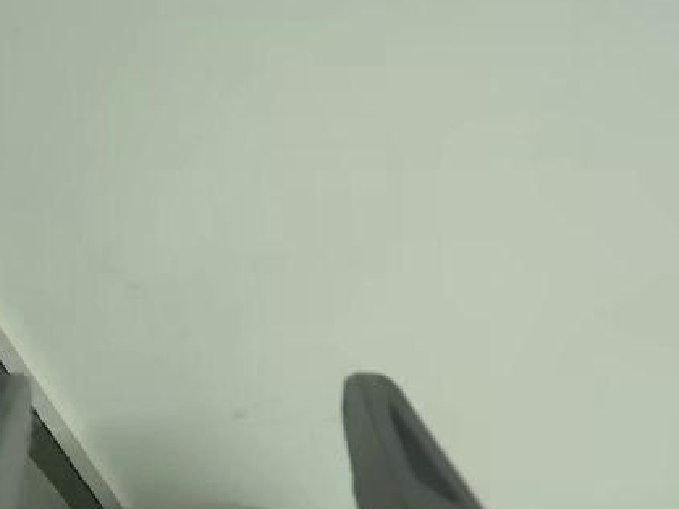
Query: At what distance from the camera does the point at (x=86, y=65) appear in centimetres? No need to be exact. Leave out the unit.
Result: 56
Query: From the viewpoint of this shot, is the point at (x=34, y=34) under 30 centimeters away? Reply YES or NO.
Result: NO
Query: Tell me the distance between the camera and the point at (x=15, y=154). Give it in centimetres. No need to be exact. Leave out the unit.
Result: 59
